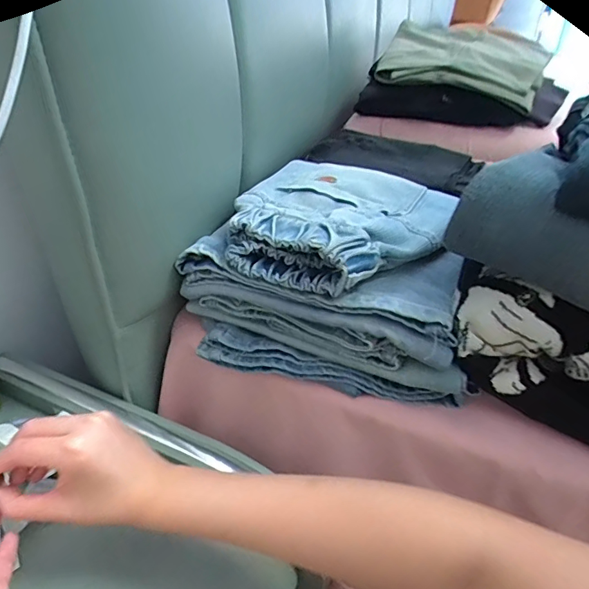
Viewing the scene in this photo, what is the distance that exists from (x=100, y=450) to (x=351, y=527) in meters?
0.17

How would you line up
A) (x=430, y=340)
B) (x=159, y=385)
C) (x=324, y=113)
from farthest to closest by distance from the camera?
(x=324, y=113), (x=159, y=385), (x=430, y=340)

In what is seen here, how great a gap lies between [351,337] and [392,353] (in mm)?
35

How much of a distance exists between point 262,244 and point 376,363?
137 mm

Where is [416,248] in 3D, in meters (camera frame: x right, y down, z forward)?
(0.102, -0.038, 0.397)

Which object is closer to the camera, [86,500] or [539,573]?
[539,573]

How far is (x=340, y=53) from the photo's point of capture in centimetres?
73.4

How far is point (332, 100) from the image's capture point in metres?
0.73

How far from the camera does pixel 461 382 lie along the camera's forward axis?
1.223ft

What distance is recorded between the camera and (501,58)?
2.403ft

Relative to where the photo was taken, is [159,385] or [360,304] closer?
[360,304]

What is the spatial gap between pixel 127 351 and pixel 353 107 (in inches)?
21.06

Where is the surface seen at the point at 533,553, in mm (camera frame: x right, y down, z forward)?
(122, 132, 235)

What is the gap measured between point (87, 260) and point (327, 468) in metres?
0.29

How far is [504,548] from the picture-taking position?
240 mm

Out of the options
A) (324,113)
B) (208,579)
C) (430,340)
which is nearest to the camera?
(430,340)

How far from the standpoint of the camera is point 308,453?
1.446 feet

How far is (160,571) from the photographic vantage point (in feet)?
1.26

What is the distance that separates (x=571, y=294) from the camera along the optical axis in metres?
0.32

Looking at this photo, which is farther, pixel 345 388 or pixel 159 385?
pixel 159 385

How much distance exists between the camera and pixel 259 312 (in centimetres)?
41.4

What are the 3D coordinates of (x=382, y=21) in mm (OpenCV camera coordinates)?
(164, -514, 912)

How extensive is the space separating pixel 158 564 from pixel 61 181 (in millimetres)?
322
